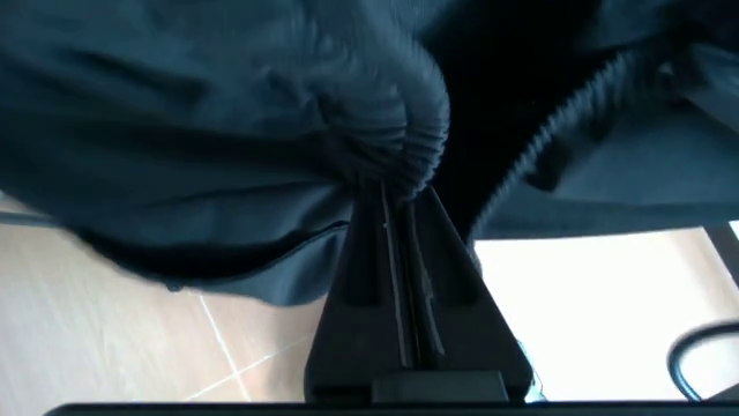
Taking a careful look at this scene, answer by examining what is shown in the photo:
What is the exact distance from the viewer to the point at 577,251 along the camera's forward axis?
133.8cm

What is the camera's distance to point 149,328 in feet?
3.921

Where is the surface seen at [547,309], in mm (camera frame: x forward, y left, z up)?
(1296, -629, -350)

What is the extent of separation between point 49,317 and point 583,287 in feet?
5.817

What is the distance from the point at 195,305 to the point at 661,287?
160.9 centimetres

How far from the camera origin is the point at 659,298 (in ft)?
4.347

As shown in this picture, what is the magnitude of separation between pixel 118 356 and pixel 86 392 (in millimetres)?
137

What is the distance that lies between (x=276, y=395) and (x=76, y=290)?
2.370 ft

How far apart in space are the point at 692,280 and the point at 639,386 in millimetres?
432

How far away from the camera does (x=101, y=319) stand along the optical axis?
3.906 feet

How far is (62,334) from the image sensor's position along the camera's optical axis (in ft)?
3.868

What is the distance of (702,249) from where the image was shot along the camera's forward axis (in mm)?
1365

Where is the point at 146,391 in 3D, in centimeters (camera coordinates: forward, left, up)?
(116.7, 68.4, -57.2)

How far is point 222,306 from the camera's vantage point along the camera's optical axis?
122.0 cm

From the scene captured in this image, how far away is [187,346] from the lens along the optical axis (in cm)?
119.5

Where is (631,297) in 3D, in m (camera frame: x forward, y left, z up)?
(1.319, -0.938, -0.318)

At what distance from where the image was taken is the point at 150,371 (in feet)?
3.860

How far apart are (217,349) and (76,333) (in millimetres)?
443
